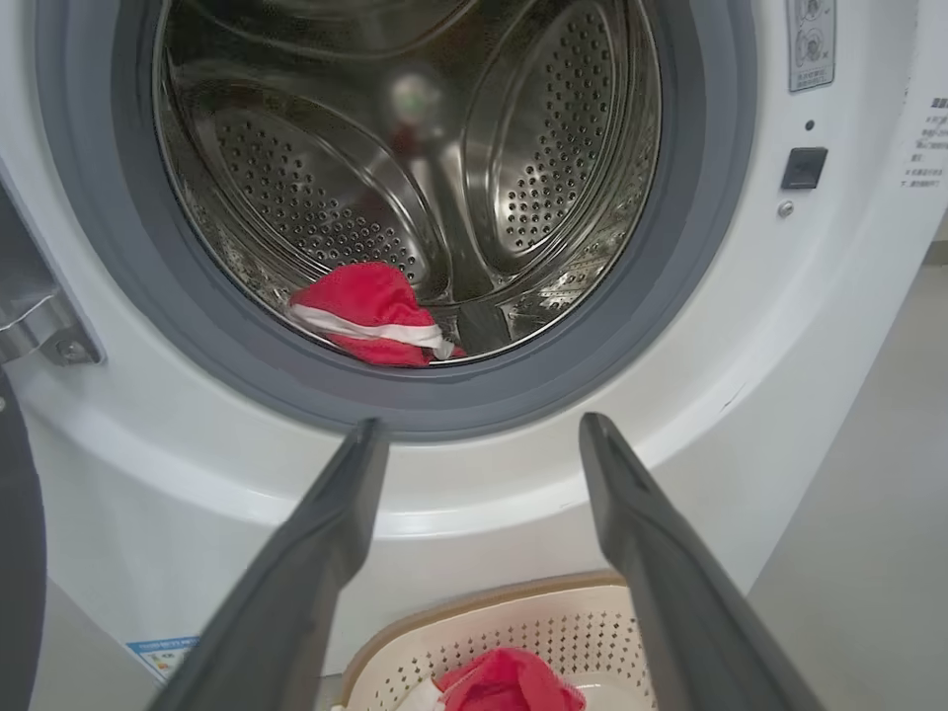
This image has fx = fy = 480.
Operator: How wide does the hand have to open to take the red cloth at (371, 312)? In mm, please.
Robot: 73
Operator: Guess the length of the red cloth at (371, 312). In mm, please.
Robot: 113
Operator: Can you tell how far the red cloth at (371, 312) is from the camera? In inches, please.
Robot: 14.2
